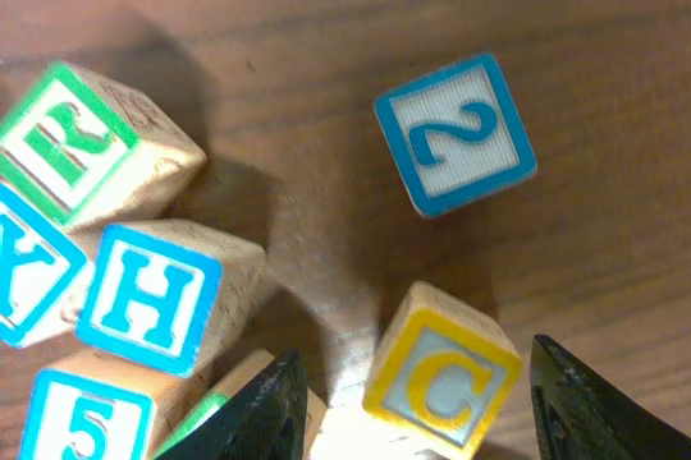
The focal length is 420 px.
<question>If the blue block @ x=448, y=115 tows the wooden block @ x=100, y=160 behind it, which way is the pair heading in the image, right or left?</question>
<answer>Right.</answer>
<question>If this photo were flipped horizontally, left to right, would the blue block @ x=448, y=115 be on the left or right side of the wooden block @ x=100, y=160?</question>
<answer>Left.</answer>
